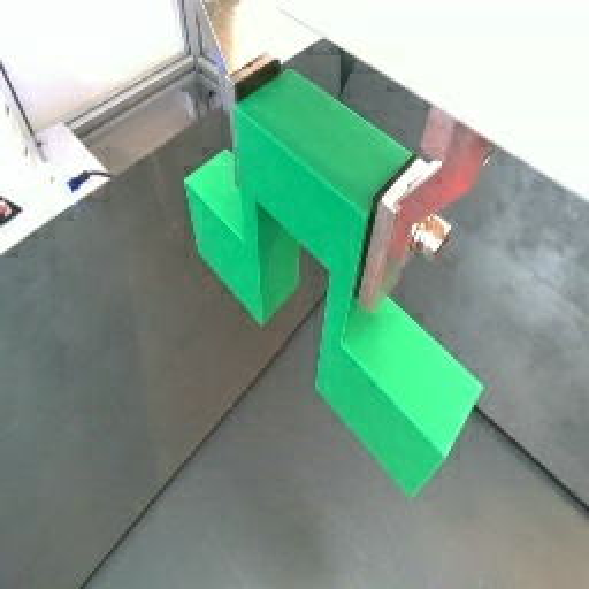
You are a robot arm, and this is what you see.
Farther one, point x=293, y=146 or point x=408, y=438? Point x=408, y=438
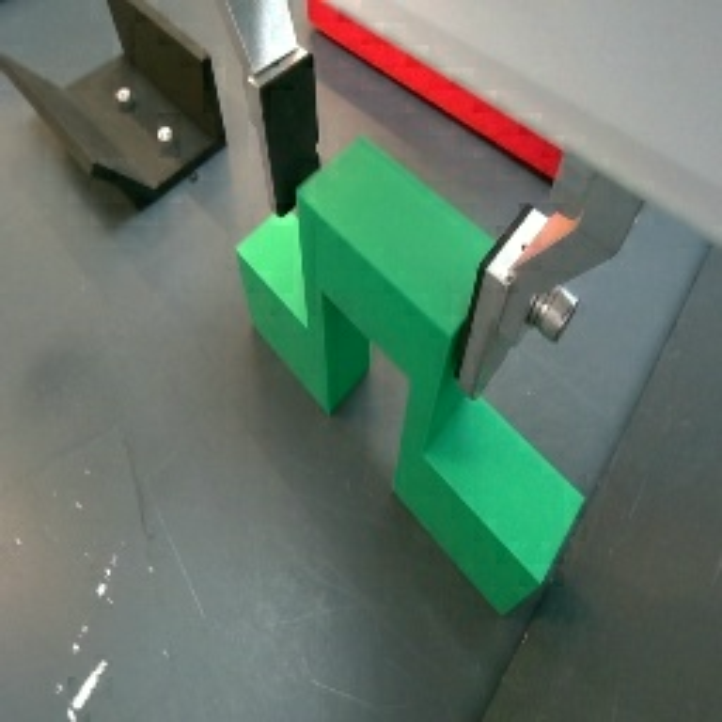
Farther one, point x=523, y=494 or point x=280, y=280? Point x=280, y=280
